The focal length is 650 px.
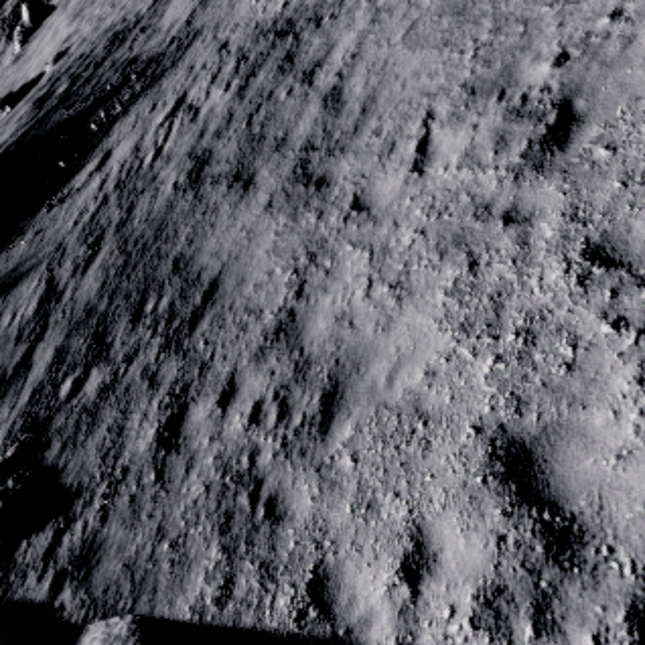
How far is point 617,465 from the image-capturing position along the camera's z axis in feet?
16.3

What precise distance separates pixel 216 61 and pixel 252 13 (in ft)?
6.61

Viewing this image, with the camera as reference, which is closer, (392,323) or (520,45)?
(392,323)

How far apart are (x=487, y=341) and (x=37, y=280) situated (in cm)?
1382

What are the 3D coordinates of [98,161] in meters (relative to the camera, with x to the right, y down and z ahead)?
(-6.87, -4.69, 20.57)

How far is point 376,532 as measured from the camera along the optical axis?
232 inches

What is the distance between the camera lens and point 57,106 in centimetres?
3217

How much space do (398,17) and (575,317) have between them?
8.75 meters

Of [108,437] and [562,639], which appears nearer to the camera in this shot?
[562,639]

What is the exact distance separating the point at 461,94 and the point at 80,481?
7874mm

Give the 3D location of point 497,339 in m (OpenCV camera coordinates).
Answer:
(1.69, 0.22, 6.53)

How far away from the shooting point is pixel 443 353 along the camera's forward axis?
6.86 m

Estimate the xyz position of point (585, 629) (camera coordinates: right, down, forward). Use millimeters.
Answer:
(1821, 2141, 4303)

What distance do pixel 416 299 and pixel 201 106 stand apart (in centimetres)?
1184

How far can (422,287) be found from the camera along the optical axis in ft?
25.4

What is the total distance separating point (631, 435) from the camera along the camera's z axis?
507cm

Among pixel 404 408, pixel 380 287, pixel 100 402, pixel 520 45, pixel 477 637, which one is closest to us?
pixel 477 637

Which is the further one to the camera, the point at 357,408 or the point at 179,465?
the point at 179,465

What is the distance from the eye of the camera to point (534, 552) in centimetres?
488

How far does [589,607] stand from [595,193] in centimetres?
422

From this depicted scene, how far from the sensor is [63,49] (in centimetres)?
6432

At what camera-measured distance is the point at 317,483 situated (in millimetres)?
6746

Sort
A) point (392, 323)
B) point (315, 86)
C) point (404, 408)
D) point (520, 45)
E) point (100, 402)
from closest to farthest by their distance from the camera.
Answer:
point (404, 408), point (392, 323), point (520, 45), point (100, 402), point (315, 86)
